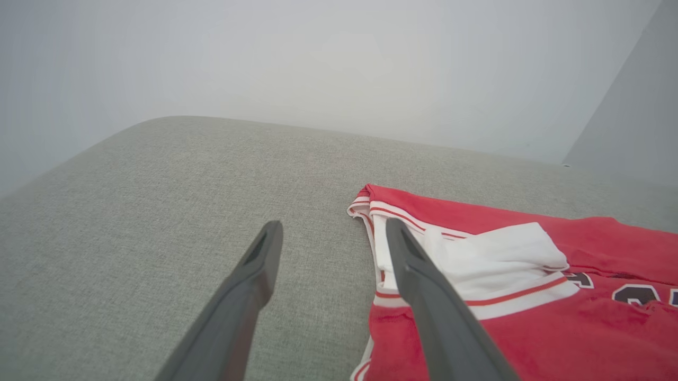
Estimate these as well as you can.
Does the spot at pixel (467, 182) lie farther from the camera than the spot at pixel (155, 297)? Yes.
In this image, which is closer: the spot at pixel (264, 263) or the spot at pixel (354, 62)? The spot at pixel (264, 263).
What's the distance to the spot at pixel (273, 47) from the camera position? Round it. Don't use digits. Fifty-six centimetres.
